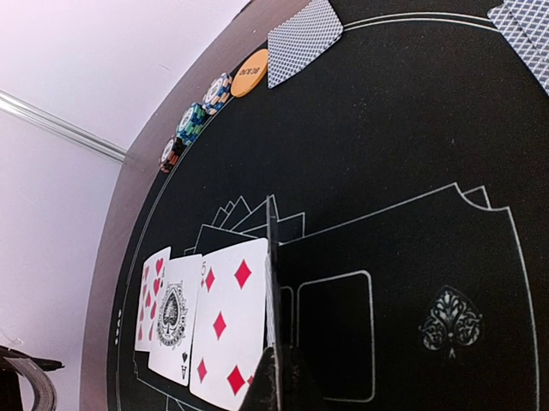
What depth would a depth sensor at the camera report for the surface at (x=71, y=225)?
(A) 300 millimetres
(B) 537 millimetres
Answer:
(B)
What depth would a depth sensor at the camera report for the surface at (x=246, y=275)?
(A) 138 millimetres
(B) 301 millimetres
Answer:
(A)
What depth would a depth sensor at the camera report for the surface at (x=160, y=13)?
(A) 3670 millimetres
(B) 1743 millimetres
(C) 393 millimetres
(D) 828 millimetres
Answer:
(C)
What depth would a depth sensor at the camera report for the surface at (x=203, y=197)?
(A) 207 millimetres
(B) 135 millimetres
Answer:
(A)
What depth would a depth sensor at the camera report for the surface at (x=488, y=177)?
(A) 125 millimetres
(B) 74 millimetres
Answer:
(B)
